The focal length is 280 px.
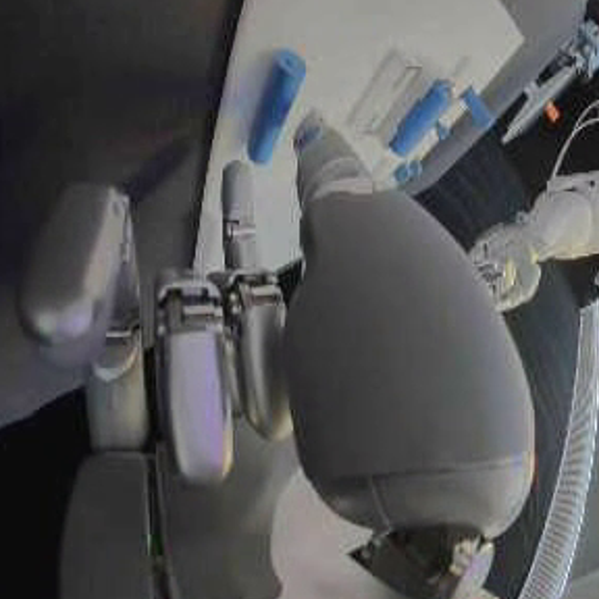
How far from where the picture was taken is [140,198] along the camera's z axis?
0.129m

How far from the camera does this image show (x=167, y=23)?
67 millimetres

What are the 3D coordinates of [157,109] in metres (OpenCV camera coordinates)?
(-0.059, -0.061, 0.094)

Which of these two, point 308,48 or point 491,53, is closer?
point 308,48

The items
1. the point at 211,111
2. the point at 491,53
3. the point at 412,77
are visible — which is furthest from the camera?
the point at 491,53

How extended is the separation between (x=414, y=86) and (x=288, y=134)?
0.096 meters

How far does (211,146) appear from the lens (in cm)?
13.2

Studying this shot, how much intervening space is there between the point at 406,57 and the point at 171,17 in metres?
0.141

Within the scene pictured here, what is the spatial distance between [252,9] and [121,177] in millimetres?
85

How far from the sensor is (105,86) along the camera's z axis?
71 millimetres

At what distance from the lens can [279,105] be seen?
0.354 feet

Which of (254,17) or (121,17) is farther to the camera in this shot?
(254,17)

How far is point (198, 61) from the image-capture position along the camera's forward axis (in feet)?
0.285

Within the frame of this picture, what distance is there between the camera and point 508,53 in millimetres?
232

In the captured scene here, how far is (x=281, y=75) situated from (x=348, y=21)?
0.153 ft

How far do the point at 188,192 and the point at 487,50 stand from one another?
0.307m

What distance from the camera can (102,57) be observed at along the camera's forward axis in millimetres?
62

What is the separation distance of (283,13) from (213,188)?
0.310ft

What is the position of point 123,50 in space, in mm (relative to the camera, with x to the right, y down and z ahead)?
(-60, -64, 66)

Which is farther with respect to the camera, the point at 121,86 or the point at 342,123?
the point at 342,123

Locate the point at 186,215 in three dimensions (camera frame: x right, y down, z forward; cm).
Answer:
(-7.4, -4.2, 16.9)

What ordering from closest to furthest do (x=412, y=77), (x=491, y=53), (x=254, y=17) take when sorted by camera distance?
(x=254, y=17) → (x=412, y=77) → (x=491, y=53)

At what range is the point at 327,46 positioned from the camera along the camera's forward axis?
0.371 feet
